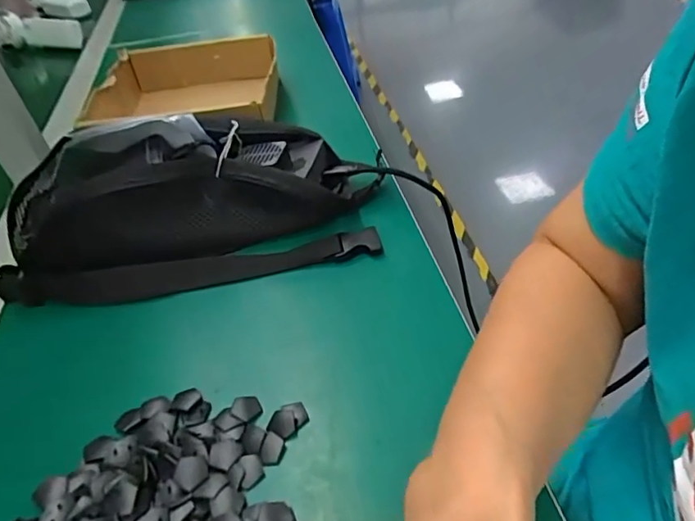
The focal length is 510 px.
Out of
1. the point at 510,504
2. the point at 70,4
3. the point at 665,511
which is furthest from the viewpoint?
the point at 70,4

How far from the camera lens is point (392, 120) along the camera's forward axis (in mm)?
2090

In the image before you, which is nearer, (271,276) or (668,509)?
(668,509)

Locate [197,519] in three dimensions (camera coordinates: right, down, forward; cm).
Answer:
(-8.1, 14.0, 28.2)

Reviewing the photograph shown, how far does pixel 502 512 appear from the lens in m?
0.17

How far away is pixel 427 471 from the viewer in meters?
0.21

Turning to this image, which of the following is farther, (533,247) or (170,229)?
(170,229)

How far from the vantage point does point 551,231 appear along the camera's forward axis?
0.990ft

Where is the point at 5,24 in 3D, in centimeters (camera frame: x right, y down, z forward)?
(-59.6, -41.1, 92.1)

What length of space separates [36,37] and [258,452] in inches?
36.98

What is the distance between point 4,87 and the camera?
1.732ft

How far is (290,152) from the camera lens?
455 mm

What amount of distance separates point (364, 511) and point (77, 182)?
328mm

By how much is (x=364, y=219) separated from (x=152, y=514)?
10.99 inches

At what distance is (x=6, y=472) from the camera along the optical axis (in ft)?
1.32

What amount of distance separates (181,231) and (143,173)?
0.05 m

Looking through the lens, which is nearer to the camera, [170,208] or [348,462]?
[348,462]

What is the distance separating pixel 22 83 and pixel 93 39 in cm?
28.4

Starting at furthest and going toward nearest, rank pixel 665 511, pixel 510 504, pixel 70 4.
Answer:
pixel 70 4 > pixel 665 511 > pixel 510 504

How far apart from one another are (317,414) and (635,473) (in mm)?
195

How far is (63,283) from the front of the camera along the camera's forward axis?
41.2 centimetres

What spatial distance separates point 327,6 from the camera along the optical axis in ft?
6.81

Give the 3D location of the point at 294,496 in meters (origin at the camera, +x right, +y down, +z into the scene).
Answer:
(-0.029, 0.131, 0.287)
